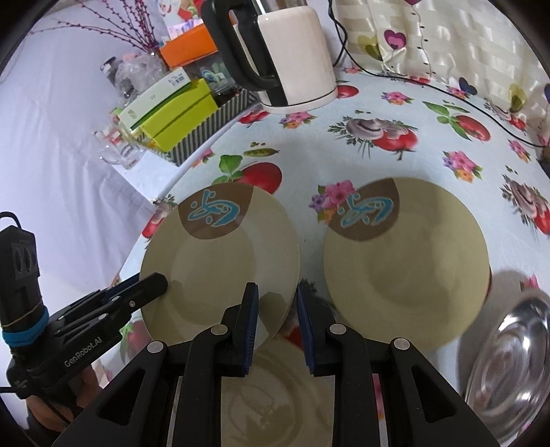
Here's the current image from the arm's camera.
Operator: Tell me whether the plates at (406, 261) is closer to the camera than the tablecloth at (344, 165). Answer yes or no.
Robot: Yes
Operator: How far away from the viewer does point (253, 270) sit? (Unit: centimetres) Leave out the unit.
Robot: 14.9
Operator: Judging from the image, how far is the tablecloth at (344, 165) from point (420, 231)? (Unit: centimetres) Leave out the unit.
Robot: 11.2
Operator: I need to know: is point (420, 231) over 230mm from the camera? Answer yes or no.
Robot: No
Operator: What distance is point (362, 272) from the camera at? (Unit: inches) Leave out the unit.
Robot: 5.9
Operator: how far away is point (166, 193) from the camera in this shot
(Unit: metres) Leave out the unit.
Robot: 0.333
